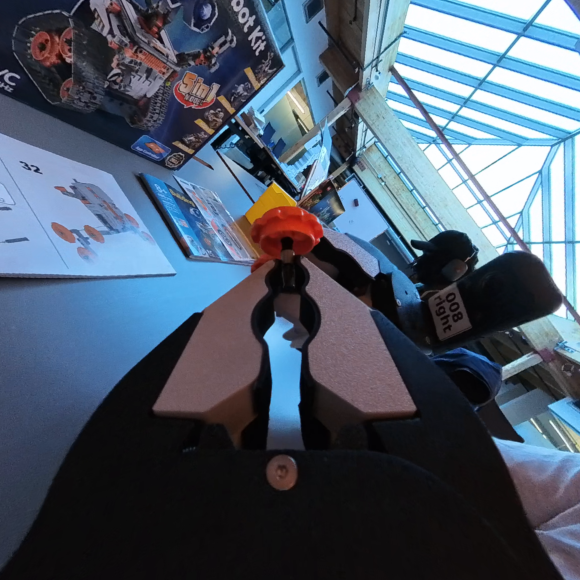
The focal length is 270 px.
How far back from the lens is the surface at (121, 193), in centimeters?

about 26.8cm

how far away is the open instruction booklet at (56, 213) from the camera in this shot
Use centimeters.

about 18.7cm

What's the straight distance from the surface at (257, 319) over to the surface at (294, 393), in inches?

about 9.9in

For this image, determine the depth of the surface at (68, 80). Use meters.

about 0.232m

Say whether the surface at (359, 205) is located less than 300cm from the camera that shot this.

no

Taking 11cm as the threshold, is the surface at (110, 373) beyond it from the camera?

yes

